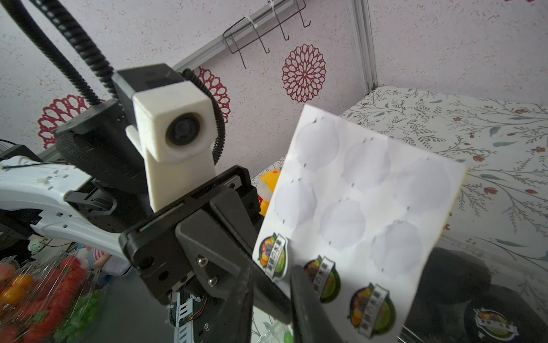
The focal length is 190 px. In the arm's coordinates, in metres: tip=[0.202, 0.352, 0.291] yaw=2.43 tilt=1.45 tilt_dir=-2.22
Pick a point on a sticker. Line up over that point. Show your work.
Sticker: pixel (322, 274)
Where the gripper would land: (275, 280)
Error right in the image ≈ 0.024 m
Error up in the image ≈ -0.003 m
Image right, in the arm's axes = (cos(yaw), sin(yaw)) = (cos(2.43), sin(2.43)) = (-0.757, 0.653)
Image up, in the arm's axes = (-sin(yaw), cos(yaw)) = (-0.653, -0.757)
Move = error right × image right + error up × image up = 0.024 × (-0.757, 0.653) + (-0.003) × (-0.653, -0.757) = (-0.016, 0.018) m
Goal = tip + move = (0.202, 0.352) + (-0.016, 0.018) = (0.186, 0.370) m
Distance to move = √((-0.016)² + 0.018²) = 0.024 m
Lined up to begin with (within 0.02 m)? 0.024 ≥ 0.02, so no
